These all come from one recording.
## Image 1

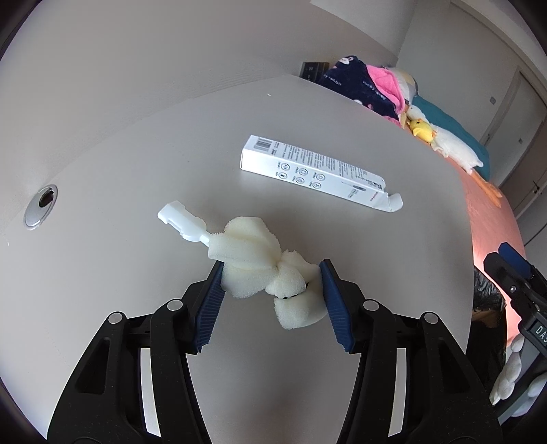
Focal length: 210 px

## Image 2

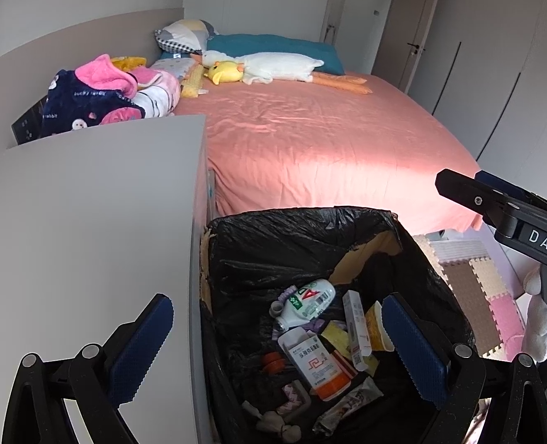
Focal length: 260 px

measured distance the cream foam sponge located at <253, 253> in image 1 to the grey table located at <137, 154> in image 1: 192 millimeters.
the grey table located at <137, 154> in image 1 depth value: 193 millimeters.
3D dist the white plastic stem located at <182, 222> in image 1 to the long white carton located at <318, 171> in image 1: 124 millimeters.
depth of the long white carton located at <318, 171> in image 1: 184 millimeters.
